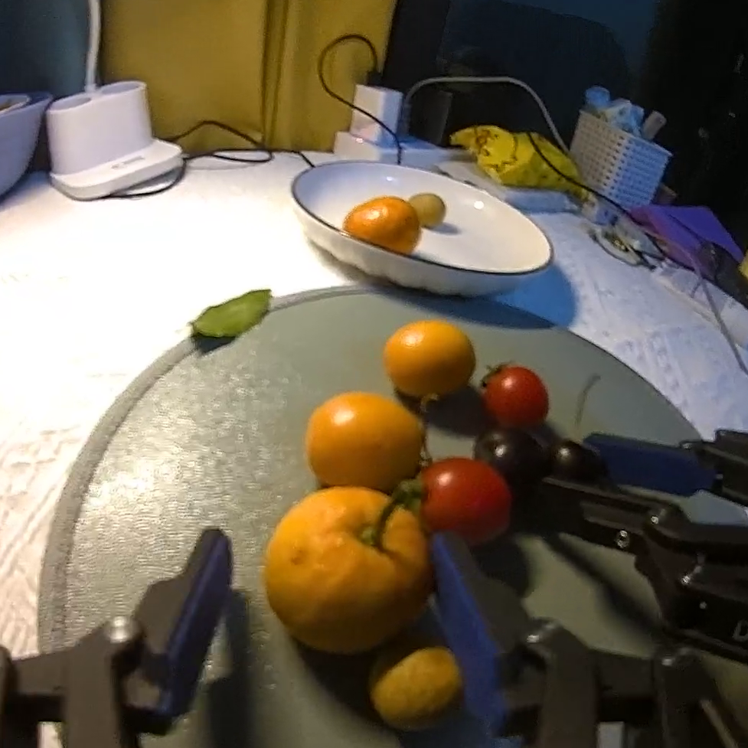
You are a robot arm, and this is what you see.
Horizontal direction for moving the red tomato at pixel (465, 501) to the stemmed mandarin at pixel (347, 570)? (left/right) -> Left
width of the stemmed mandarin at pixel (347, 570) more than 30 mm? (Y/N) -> Y
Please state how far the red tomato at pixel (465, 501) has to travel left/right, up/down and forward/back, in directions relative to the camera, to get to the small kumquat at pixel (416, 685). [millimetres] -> Left 19 mm, down 39 mm, back 33 mm
